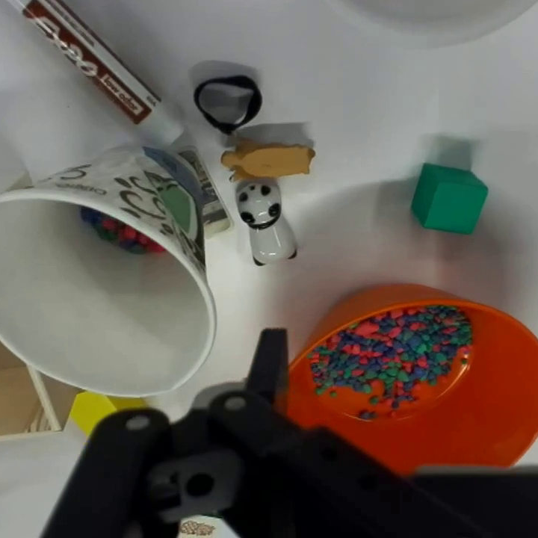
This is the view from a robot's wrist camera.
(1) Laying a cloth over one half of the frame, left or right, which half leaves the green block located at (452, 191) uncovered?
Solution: Left.
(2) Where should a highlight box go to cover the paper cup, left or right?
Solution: Left.
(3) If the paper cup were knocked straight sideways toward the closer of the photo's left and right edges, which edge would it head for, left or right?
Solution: Left.
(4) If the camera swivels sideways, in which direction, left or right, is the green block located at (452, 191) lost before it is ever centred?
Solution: Left.
